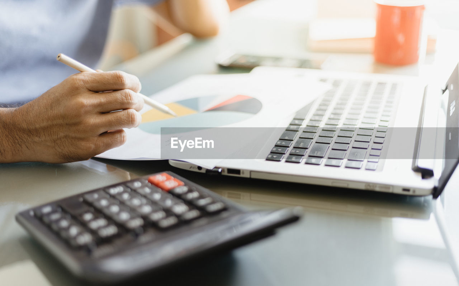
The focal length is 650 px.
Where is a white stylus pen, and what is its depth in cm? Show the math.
Location: (88, 69)
Edge pixels: (57, 55), (176, 115)
Apparent size = √((176 − 57)² + (115 − 55)²) = 133 px
Real size ≈ 12.3 cm
Depth = focal length × real size / apparent size = 650 × 12.3 / 133 = 60.1 cm
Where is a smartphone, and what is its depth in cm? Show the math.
Location: (267, 61)
Edge pixels: (217, 60), (321, 63)
Apparent size = √((321 − 217)² + (63 − 60)²) = 104 px
Real size ≈ 13.3 cm
Depth = focal length × real size / apparent size = 650 × 13.3 / 104 = 83.1 cm
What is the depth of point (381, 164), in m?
0.523
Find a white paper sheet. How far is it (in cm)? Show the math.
Location: (222, 88)
Edge pixels: (97, 156), (325, 84)
Apparent size = √((325 − 97)² + (156 − 84)²) = 239 px
Real size ≈ 25.0 cm
Depth = focal length × real size / apparent size = 650 × 25.0 / 239 = 68.0 cm
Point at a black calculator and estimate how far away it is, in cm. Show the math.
Location: (144, 226)
Edge pixels: (29, 233), (298, 217)
Apparent size = √((298 − 29)² + (233 − 217)²) = 269 px
Real size ≈ 18.3 cm
Depth = focal length × real size / apparent size = 650 × 18.3 / 269 = 44.2 cm
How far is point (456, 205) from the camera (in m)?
0.513
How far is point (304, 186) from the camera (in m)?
0.532
